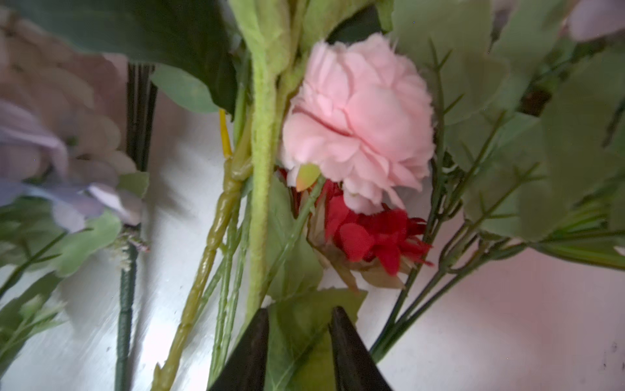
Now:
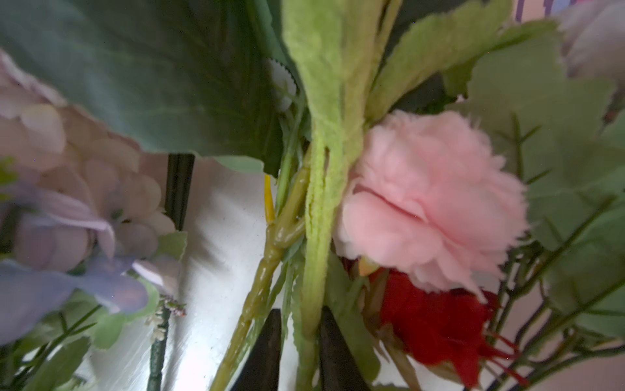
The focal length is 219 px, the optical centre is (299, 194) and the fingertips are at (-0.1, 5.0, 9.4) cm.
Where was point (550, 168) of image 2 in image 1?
[462, 93]
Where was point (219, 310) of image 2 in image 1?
[187, 253]
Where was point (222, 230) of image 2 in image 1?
[188, 180]
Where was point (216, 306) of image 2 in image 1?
[184, 250]
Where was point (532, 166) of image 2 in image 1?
[449, 92]
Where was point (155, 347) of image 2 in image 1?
[123, 283]
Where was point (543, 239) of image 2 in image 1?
[461, 162]
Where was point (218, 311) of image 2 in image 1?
[187, 255]
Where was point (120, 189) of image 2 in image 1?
[73, 119]
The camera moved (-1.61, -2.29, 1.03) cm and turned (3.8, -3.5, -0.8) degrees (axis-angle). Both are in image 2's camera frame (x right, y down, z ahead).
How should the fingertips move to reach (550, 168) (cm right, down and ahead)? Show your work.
In image 1: (462, 93)
Lens distortion: small
Corrected for the turn = (462, 93) rotated by (-3.8, 3.5, 0.8) degrees = (480, 108)
Disparity in x = 480 - 550 = -70 px
Pixels from centre = 480 - 299 = 181 px
Depth = (focal length × move right - pixels from centre × move ahead) / disparity = (219 × (-1.61) - 181 × 1.03) / (-70) = (-352.59 - 186.43) / (-70) = -539.02 / (-70) = 7.7 cm
Right of the camera = (x - centre x) × depth / focal length = (550 - 299) × 7.7 / 219 = 8.8 cm
Down from the camera = (y - centre y) × depth / focal length = (168 - 194) × 7.7 / 219 = -0.9 cm
Offset = (right, down, depth) - fingertips = (8.8, -0.9, 7.7) - (-0.1, 5.0, 9.4) = (8.9, -5.9, -1.7) cm
Between the fingers? no
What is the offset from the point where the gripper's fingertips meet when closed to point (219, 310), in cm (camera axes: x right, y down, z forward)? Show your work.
In image 1: (187, 253)
Lens distortion: small, but non-square pixels can throw off triangulation
Depth ≈ 13.9 cm
Right of the camera ≈ -5.1 cm
Down from the camera ≈ 6.9 cm
Offset = (right, down, depth) - fingertips = (-5.1, 6.9, 13.9) - (-0.1, 5.0, 9.4) = (-5.0, 1.9, 4.5) cm
Between the fingers? no
